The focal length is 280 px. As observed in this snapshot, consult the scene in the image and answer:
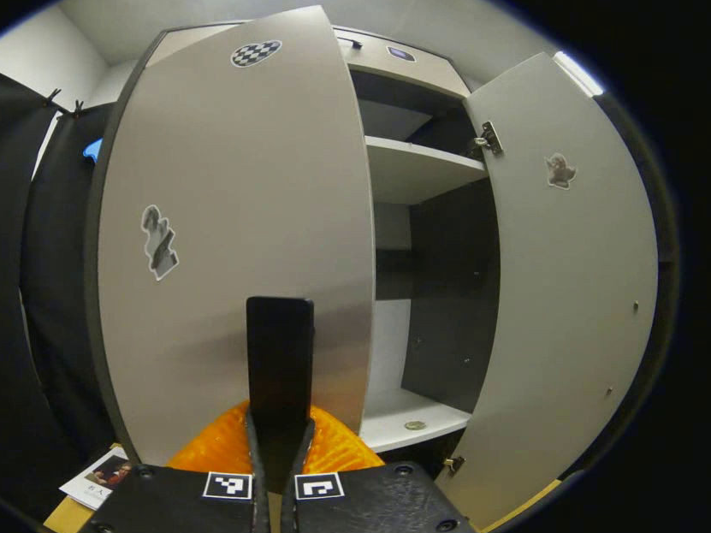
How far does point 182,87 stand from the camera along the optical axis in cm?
16.4

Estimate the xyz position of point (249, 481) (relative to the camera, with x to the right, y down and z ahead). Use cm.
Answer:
(-2.5, 7.3, 5.2)

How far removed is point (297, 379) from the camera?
4.34 inches

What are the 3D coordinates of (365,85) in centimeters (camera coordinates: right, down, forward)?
(4.1, -31.6, 33.3)

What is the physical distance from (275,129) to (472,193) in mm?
339

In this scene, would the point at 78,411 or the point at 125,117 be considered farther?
the point at 78,411

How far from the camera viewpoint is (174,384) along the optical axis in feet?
0.522

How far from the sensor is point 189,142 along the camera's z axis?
166 millimetres

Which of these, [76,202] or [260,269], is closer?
[260,269]

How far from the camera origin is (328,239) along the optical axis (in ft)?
0.603

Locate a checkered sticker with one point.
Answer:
(255,52)

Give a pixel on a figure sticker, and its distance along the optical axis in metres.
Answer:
(157, 243), 0.161 metres

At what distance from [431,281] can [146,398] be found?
1.688ft

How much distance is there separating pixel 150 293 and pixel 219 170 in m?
0.120

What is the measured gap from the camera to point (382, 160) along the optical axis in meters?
0.338

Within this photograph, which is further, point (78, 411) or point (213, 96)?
point (78, 411)

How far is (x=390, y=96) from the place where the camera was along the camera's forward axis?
1.201 feet

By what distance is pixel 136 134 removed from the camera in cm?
15.7

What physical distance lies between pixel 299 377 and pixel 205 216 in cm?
14.1
